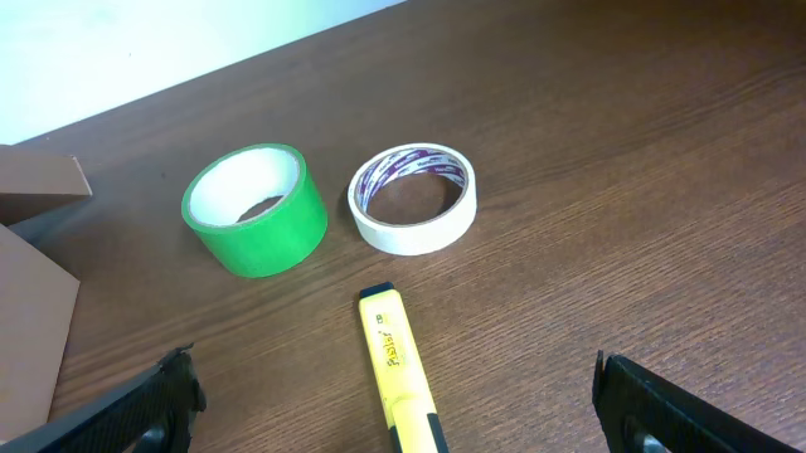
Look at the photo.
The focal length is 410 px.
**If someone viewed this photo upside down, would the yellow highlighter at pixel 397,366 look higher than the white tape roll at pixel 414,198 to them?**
Yes

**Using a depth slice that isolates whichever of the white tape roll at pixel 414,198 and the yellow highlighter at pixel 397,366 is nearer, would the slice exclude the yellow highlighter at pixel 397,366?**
No

